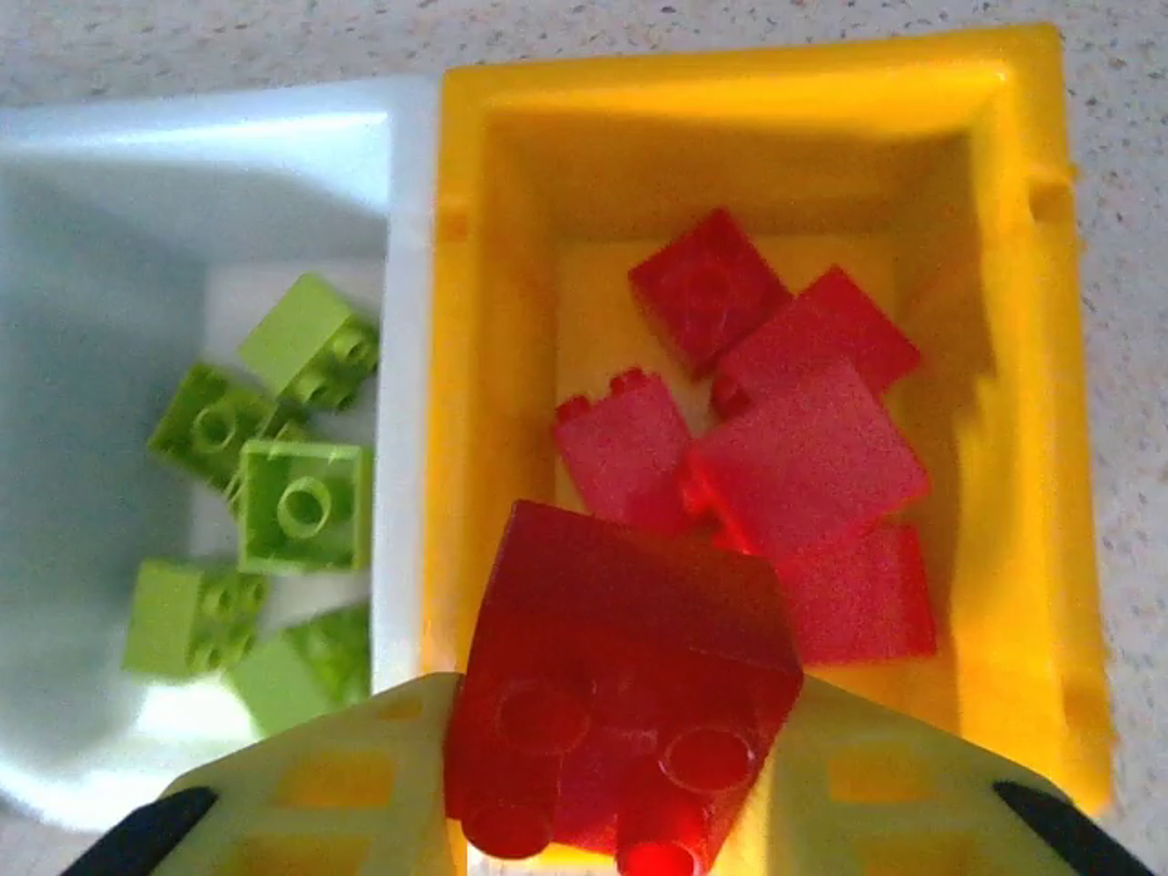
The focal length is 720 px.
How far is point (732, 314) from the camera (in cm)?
18.5
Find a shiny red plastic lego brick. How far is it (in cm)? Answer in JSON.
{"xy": [621, 676], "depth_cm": 6.9}
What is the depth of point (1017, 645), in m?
0.132
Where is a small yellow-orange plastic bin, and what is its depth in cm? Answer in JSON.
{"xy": [1033, 367], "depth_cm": 12.8}
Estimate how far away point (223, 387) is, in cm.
21.0
